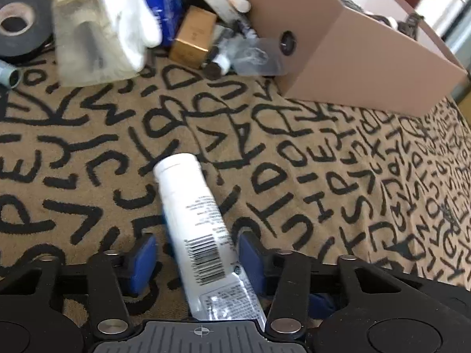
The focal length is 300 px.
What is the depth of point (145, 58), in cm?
24.8
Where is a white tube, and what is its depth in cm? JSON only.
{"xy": [219, 291], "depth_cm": 13.3}
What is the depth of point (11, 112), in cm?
18.0
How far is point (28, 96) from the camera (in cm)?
19.3
